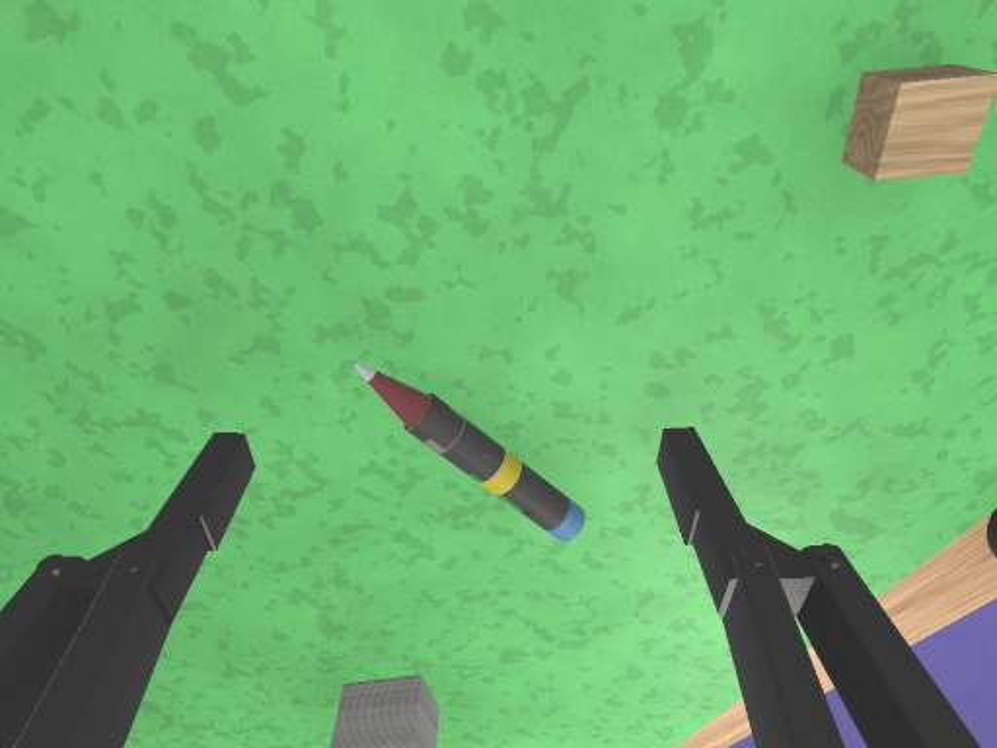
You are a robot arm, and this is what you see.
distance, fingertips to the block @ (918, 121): 13.3 centimeters
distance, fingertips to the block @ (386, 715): 20.1 centimeters
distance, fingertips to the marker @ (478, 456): 4.4 centimeters
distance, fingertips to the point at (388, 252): 6.1 centimeters
